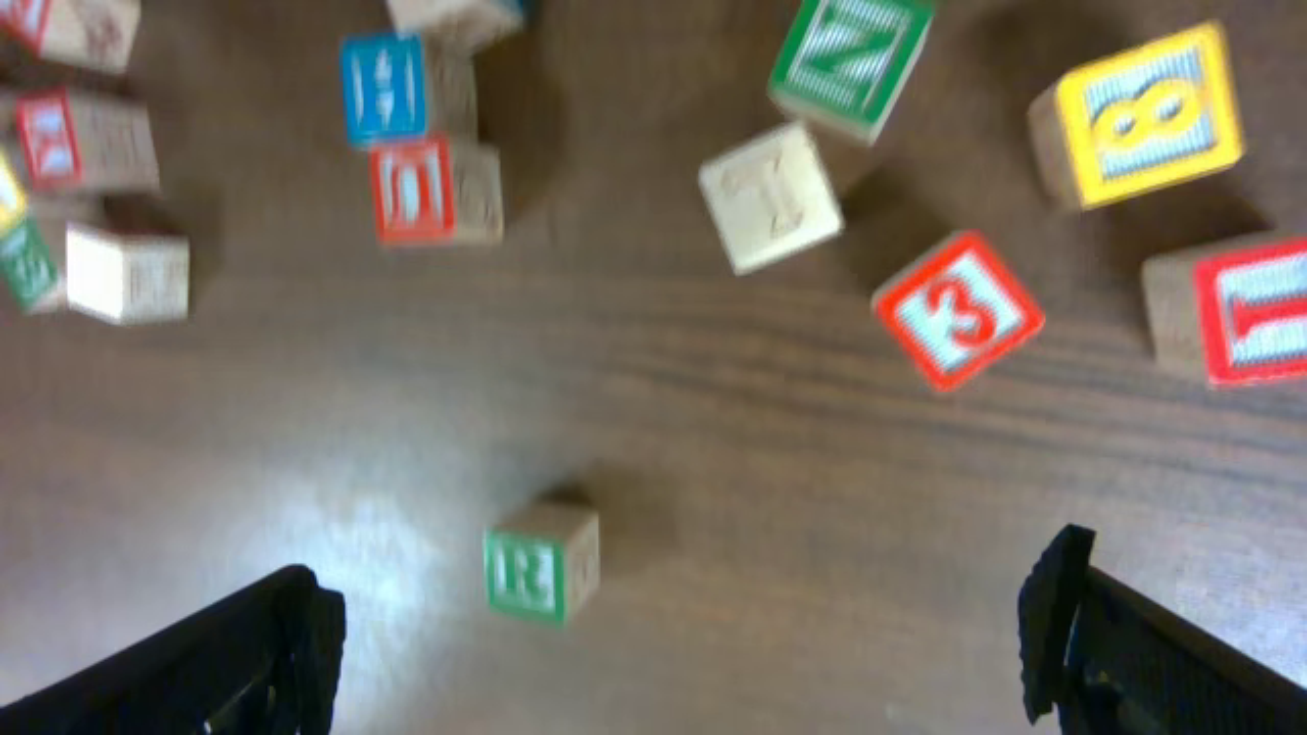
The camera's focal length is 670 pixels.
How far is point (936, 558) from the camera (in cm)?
20.8
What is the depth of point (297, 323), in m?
0.27
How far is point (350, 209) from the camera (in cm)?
25.3
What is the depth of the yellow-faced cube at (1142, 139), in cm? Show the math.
Actual size ≈ 3.0 cm
Opposite edges: (1118, 56), (1157, 187)
Size in pixels = √((1157 - 1118)² + (187 - 56)²) = 137 px
Distance = focal length · actual size / size in pixels = 670 · 3.0 / 137 = 14.7 cm
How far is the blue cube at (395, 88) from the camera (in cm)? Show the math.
Actual size ≈ 4.1 cm
Opposite edges: (343, 93), (473, 81)
Size in pixels = √((473 - 343)² + (93 - 81)²) = 131 px
Distance = focal length · actual size / size in pixels = 670 · 4.1 / 131 = 21.0 cm
